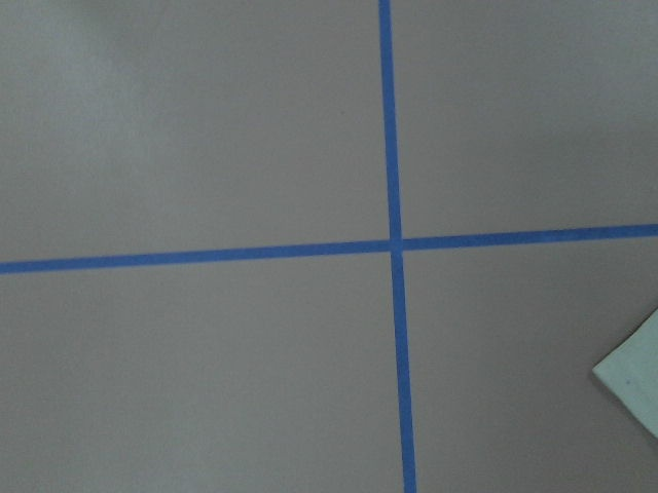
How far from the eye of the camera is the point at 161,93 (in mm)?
420

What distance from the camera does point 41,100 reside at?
43.0cm

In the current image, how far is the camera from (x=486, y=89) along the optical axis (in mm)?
397

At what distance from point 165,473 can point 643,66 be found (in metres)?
0.515

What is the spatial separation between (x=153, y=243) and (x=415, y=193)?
226 millimetres

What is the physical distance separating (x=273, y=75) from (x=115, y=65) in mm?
144

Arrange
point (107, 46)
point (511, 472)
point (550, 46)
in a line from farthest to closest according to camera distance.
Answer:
point (107, 46) → point (550, 46) → point (511, 472)

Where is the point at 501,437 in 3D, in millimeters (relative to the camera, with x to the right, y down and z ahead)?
(134, 147, 374)

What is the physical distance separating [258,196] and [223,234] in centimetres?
4.4

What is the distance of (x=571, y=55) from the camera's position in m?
0.393

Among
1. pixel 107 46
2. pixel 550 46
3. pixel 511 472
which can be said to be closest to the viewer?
pixel 511 472

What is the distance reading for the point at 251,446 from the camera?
38.9 centimetres

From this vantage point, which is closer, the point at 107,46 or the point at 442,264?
the point at 442,264

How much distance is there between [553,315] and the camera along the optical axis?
1.240ft

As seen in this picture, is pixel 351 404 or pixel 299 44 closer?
pixel 351 404

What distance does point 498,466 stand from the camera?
1.221ft

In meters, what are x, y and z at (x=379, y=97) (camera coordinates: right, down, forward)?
(0.042, -0.129, 0.404)

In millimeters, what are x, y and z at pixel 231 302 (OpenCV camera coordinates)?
(-82, 44, 400)

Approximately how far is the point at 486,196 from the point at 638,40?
180 millimetres

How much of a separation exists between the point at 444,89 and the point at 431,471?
1.018 feet

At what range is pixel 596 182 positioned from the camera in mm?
383

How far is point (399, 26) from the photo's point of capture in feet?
1.336

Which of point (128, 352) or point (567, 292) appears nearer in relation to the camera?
point (567, 292)
